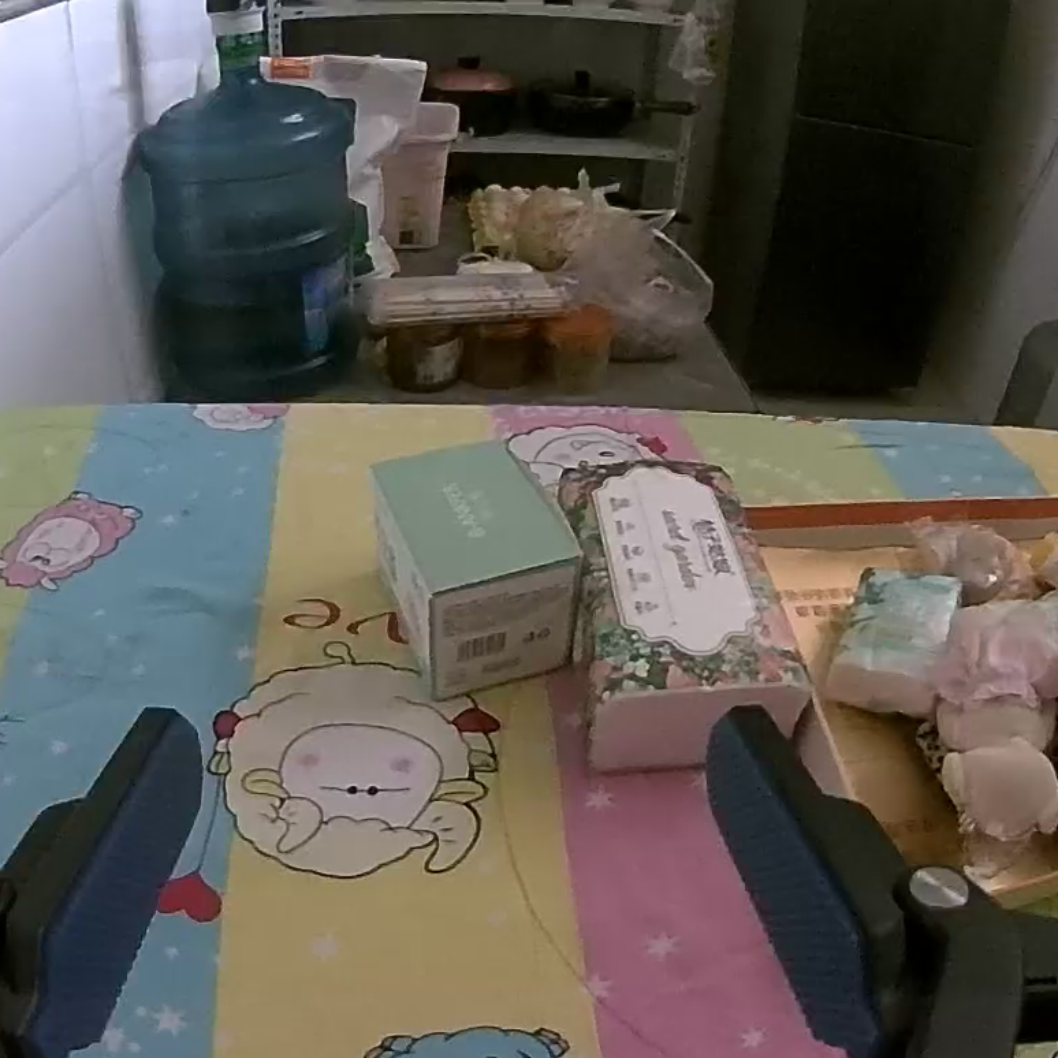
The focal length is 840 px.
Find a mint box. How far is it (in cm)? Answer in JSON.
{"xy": [477, 555], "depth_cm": 32.9}
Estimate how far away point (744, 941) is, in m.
0.263
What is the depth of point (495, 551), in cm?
33.0
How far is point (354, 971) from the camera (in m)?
0.257
